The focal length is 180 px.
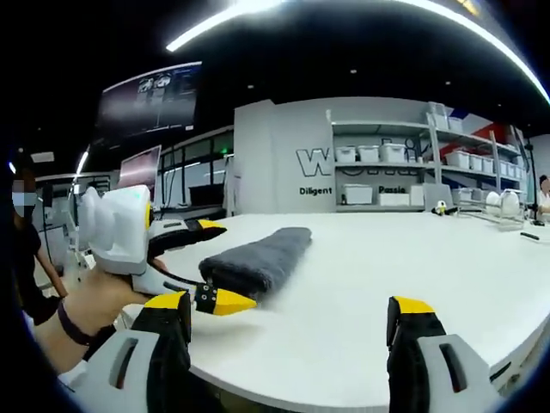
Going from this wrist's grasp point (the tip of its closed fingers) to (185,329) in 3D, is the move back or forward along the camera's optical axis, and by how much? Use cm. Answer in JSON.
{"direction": "back", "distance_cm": 5.5}

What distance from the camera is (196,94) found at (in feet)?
1.824

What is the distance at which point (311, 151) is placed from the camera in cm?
284.4

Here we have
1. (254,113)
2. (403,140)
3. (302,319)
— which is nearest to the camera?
(302,319)

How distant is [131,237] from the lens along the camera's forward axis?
106mm

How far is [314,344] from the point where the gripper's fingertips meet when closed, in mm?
78

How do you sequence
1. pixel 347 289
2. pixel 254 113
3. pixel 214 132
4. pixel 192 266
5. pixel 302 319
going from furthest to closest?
1. pixel 214 132
2. pixel 254 113
3. pixel 192 266
4. pixel 347 289
5. pixel 302 319

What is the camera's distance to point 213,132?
11.963ft

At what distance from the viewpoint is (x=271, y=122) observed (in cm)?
275.8

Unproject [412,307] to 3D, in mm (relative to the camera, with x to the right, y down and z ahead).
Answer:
(74, 54, 76)

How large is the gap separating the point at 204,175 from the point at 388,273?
4264mm

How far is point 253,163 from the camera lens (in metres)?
2.884

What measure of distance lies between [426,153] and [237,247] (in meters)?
3.320

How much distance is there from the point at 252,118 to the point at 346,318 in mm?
3236

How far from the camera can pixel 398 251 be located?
0.380m

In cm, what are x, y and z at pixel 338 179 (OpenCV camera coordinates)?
(84.2, -56.5, 279.5)

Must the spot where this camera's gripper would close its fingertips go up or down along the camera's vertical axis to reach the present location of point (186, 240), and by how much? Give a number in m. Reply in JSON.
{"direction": "up", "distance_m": 0.027}

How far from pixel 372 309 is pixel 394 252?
245 mm

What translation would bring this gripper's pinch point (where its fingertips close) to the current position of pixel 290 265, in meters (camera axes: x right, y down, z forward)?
(-0.004, 0.033, 0.180)

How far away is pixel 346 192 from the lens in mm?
2389

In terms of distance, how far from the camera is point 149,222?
133 millimetres

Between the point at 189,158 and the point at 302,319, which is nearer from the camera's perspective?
the point at 302,319

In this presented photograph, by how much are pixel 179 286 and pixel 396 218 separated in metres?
1.002

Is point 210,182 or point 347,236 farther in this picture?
point 210,182

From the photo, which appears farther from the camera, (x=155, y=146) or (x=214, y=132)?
(x=214, y=132)

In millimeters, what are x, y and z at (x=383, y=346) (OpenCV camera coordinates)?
(96, 129, 123)

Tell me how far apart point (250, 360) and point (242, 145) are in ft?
10.331
